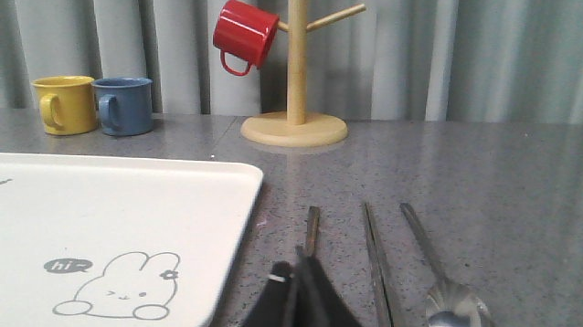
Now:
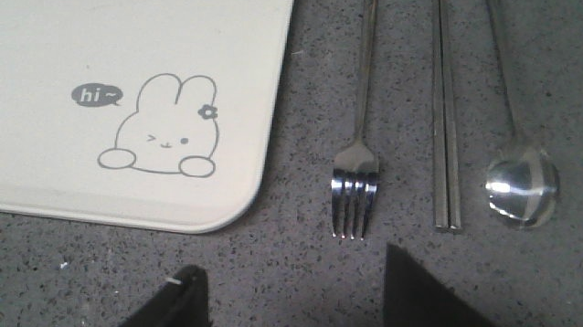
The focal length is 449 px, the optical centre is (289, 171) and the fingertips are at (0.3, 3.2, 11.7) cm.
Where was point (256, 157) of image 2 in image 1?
[209, 303]
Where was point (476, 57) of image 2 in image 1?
[402, 243]
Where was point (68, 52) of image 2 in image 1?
[50, 240]
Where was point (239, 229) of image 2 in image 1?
out of view
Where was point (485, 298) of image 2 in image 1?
out of view
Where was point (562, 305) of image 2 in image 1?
out of view
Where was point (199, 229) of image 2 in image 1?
out of view
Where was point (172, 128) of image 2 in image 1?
[133, 286]
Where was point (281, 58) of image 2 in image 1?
[239, 241]
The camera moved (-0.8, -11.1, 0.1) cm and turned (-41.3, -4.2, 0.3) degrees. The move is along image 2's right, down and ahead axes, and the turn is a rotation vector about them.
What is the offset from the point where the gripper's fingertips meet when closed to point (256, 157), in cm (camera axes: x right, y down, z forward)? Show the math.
In image 1: (209, 303)
Lens distortion: small
Without the rotation = (209, 303) rotated by (41.3, 4.2, -0.3) degrees = (240, -37)
Disparity in y = -37 - 157 = -194 px
Pixels from centre = -37 - 171 = -208 px
Depth = (focal length * move down - pixels from centre * move ahead) / disparity = (449 * (-11.1) - (-208) * 0.1) / (-194) = (-4983.9 - (-20.8)) / (-194) = -4963.1 / (-194) = 25.6 cm
Right of the camera = (x - centre x) * depth / focal length = (256 - 289) * 25.6 / 449 = -1.9 cm
Down from the camera = (y - centre y) * depth / focal length = (157 - 171) * 25.6 / 449 = -0.8 cm
Offset = (right, down, depth) - fingertips = (-1.9, -0.8, 25.6) - (0.3, 3.2, 11.7) = (-2.2, -4.0, 13.9) cm
Between the fingers? no
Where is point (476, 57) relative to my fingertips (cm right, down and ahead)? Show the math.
In image 1: (402, 243)
Lens distortion: small
Without the rotation = (402, 243) rotated by (41.3, 4.2, -0.3) degrees = (461, -115)
Disparity in y = -115 - 57 = -172 px
Pixels from centre = -115 - 171 = -286 px
Depth = (focal length * move down - pixels from centre * move ahead) / disparity = (449 * (-11.1) - (-286) * 0.1) / (-172) = (-4983.9 - (-28.6)) / (-172) = -4955.3 / (-172) = 28.8 cm
Right of the camera = (x - centre x) * depth / focal length = (476 - 289) * 28.8 / 449 = 12.0 cm
Down from the camera = (y - centre y) * depth / focal length = (57 - 171) * 28.8 / 449 = -7.3 cm
Offset = (right, down, depth) - fingertips = (12.0, -7.3, 28.8) - (0.3, 3.2, 11.7) = (11.7, -10.5, 17.1) cm
Between the fingers? no
